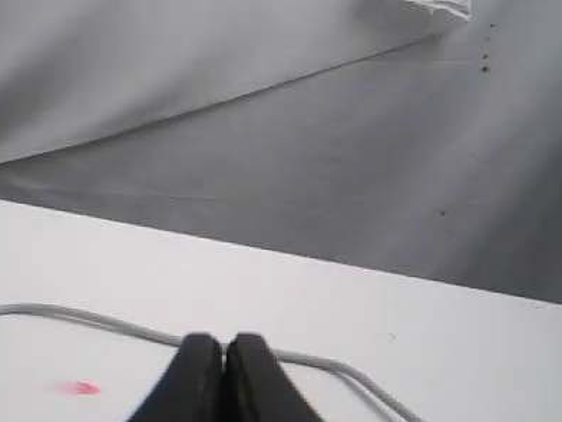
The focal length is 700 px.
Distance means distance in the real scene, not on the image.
Between pixel (99,204) and pixel (559,359), how far is it?
0.95 m
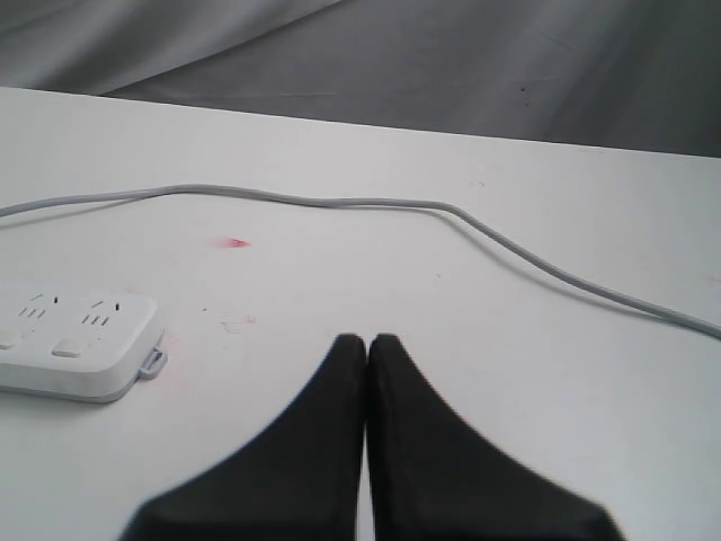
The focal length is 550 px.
Between pixel (545,490) and pixel (268,386), how far is it?
0.30 m
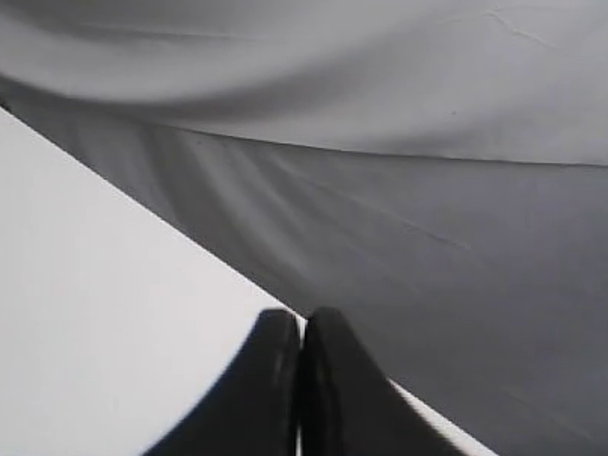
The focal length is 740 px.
Between pixel (596,305) and pixel (6,67), how far is it?
1.33 m
